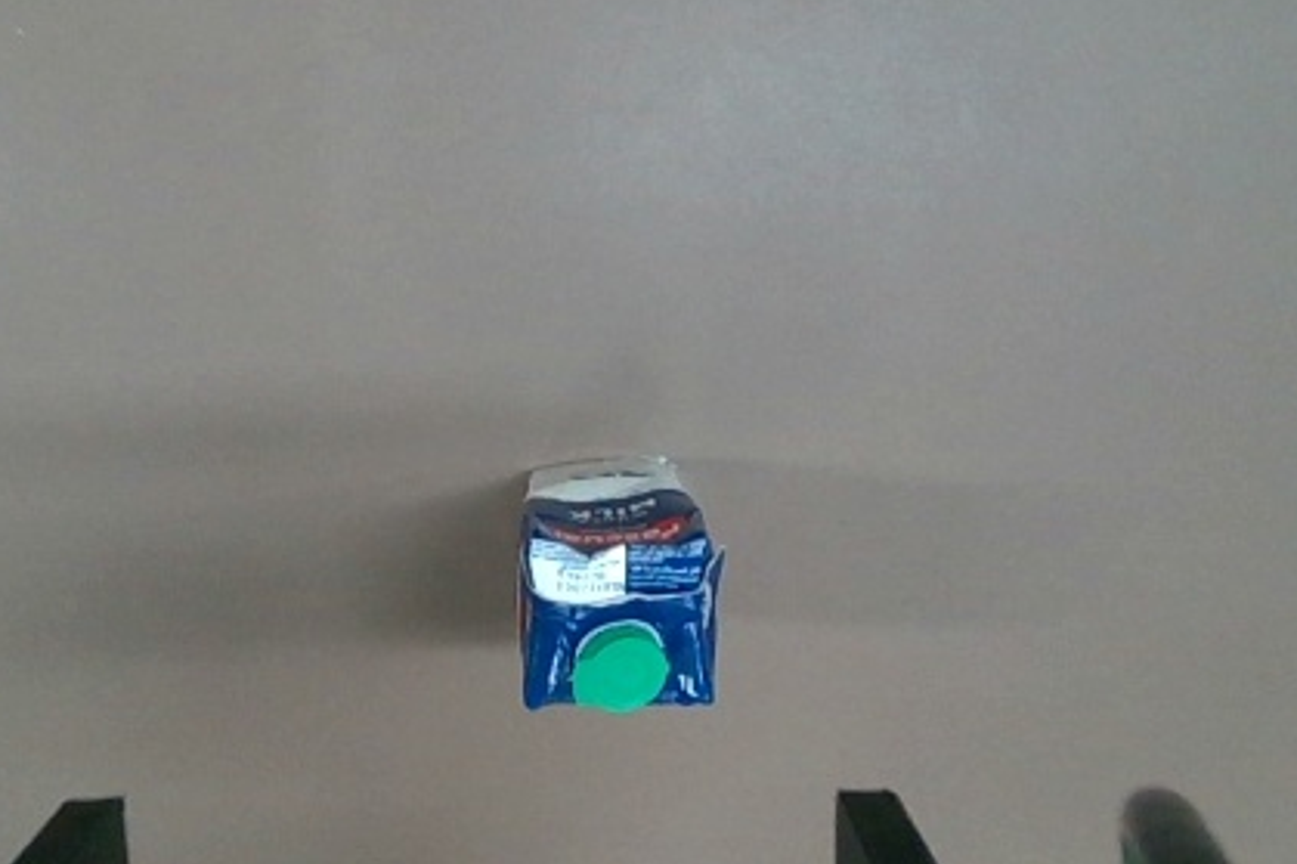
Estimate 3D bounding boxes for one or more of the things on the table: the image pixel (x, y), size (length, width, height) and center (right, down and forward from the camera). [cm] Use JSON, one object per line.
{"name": "blue carton", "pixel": [620, 568], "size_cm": [7.1, 6.7, 20.9], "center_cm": [-1.5, 5.0, 52.5]}

